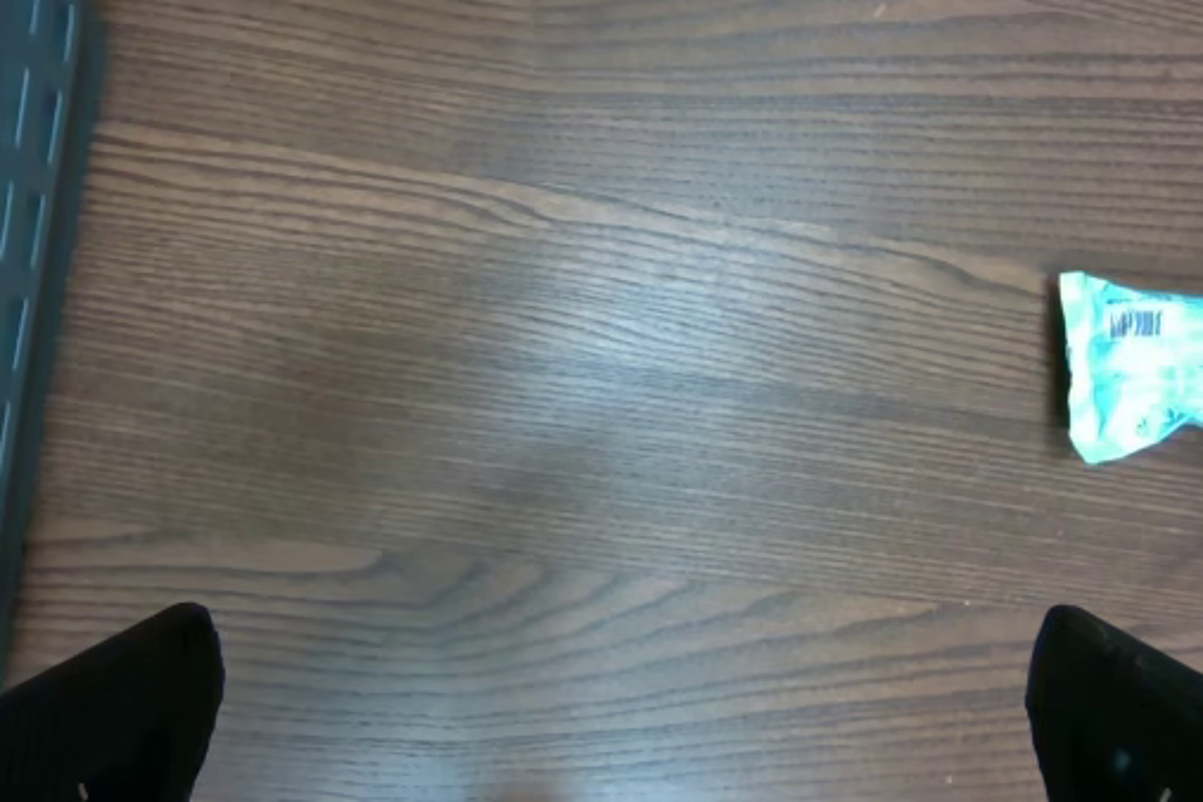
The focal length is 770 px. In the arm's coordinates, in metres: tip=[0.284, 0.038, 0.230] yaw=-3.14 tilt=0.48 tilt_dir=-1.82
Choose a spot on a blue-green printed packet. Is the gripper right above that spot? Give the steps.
Blue-green printed packet: at (1156, 383)
Spot straight below the gripper: (539, 459)
Offset right in the picture ≈ 0.282 m
Offset up in the picture ≈ 0.036 m
Picture right, in the arm's axes = (cos(yaw), sin(yaw)) = (cos(-3.14), sin(-3.14)) = (-1.000, -0.002)
Picture up, in the arm's axes = (-sin(yaw), cos(yaw)) = (0.002, -1.000)
Move = offset right × picture right + offset up × picture up = 0.282 × (-1.000, -0.002) + 0.036 × (0.002, -1.000) = (-0.282, -0.037) m
Goal = tip + move = (0.284, 0.038) + (-0.282, -0.037) = (0.002, 0.001) m
Length of the move = √((-0.282)² + (-0.037)²) = 0.284 m
Lined up (within 0.02 m)? 0.284 ≥ 0.02, so no
